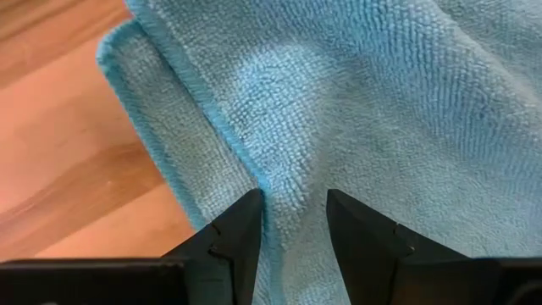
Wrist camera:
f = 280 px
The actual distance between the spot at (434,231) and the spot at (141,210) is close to 12.5 cm.
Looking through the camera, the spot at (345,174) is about 11.3 cm away.
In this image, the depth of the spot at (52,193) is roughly 9.9 cm.
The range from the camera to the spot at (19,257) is 10.2 cm.
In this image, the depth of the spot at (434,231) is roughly 12.3 cm.
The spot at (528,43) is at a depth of 11.2 cm.
